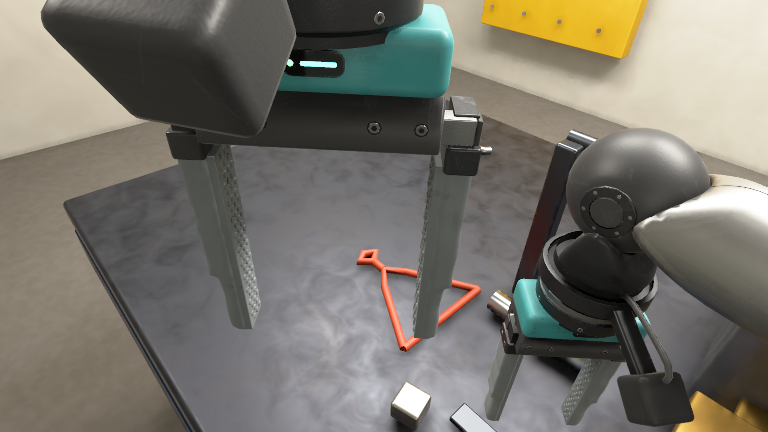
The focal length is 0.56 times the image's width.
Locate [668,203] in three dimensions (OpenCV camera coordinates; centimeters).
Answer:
(13.8, -0.6, 21.2)

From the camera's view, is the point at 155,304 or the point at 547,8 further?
the point at 547,8

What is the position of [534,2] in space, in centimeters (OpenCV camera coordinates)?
(113.5, -160.9, 330.1)

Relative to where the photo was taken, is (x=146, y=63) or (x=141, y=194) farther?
(x=141, y=194)

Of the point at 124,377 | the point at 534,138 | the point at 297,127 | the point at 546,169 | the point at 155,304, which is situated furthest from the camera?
the point at 124,377

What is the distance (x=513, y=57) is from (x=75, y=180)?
3.37 m

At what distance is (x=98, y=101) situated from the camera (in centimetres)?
283.2

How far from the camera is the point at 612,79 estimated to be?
3.28 metres

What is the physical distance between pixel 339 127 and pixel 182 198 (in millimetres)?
1016

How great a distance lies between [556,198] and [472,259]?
271 millimetres

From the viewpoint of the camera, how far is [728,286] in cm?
19.9

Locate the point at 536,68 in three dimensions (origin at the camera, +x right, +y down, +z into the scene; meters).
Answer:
(1.283, -1.241, 3.684)

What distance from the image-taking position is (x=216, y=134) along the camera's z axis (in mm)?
144

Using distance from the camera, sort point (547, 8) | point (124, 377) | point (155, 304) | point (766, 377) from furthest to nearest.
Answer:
point (547, 8), point (124, 377), point (155, 304), point (766, 377)

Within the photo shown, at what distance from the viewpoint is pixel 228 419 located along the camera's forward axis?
62.1 centimetres

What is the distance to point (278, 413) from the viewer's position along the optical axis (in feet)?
2.07

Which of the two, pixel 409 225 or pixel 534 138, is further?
pixel 534 138

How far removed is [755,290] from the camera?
0.19 m

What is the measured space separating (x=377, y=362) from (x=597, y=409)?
1.106 ft

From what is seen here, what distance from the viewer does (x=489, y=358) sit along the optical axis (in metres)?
0.72

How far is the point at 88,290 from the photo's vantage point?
1827mm

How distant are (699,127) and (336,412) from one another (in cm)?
335.4

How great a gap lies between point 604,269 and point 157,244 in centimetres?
89.4
